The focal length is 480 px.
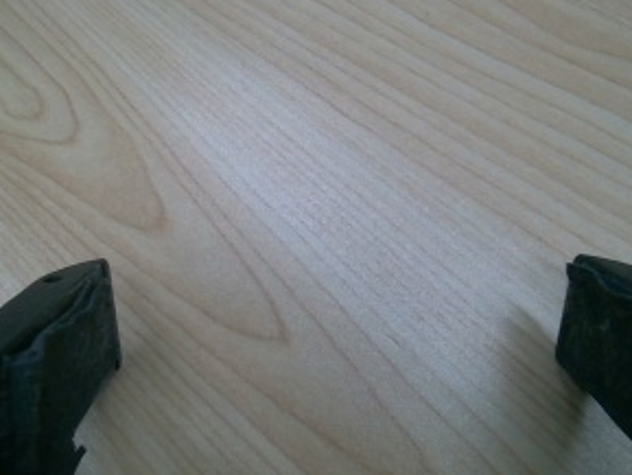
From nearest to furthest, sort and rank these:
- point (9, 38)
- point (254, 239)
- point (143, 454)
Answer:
point (143, 454) → point (254, 239) → point (9, 38)

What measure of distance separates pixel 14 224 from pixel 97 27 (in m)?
0.07

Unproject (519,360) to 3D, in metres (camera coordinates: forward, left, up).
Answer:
(0.100, -0.042, -0.025)

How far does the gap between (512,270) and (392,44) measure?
7.5cm

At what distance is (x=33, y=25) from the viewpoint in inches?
5.51

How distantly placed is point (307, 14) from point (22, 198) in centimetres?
9.6

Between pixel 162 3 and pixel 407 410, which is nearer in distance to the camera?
pixel 407 410

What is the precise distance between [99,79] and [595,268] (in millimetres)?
128

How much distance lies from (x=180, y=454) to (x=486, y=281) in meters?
0.07

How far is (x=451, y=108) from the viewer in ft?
0.43

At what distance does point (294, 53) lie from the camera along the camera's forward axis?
138 millimetres

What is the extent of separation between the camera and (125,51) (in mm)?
136

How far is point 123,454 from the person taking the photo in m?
0.09

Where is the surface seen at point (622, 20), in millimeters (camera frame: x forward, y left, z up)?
(149, -93, 66)

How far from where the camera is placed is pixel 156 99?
0.420 feet

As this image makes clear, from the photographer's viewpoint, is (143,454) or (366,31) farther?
(366,31)

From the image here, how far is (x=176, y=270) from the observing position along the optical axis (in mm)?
106

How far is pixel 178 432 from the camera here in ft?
0.30

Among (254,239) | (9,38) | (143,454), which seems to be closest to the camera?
(143,454)

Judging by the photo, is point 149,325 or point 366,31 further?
point 366,31

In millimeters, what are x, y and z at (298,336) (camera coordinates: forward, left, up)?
(100, 4, -21)

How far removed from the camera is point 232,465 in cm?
8.8

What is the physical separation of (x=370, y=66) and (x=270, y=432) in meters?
0.10
